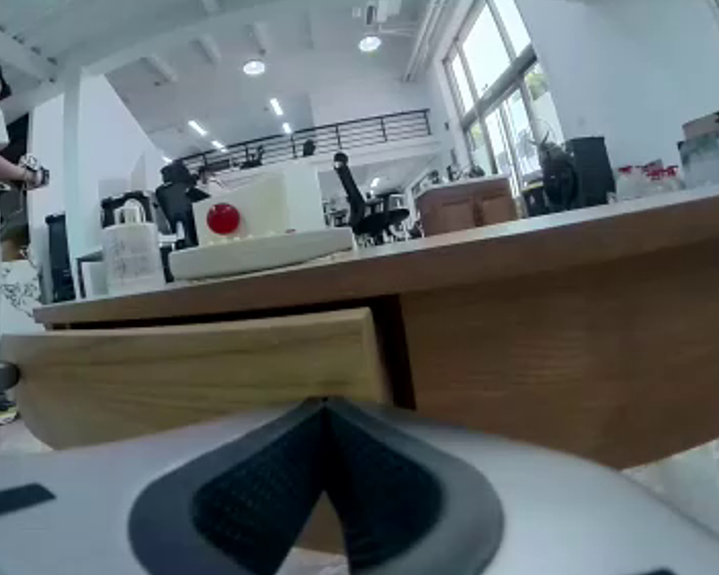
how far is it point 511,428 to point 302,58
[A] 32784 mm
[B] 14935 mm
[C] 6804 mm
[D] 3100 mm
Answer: [C]
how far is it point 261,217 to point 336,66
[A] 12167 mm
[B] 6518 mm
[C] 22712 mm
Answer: [B]
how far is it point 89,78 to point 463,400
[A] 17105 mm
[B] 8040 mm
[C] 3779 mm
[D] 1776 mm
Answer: [C]
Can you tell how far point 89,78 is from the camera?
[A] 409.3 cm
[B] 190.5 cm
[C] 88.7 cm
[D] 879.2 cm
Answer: [B]
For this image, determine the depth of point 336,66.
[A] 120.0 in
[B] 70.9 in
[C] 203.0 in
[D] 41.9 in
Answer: [C]
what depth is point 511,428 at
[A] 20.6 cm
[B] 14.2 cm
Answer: [B]
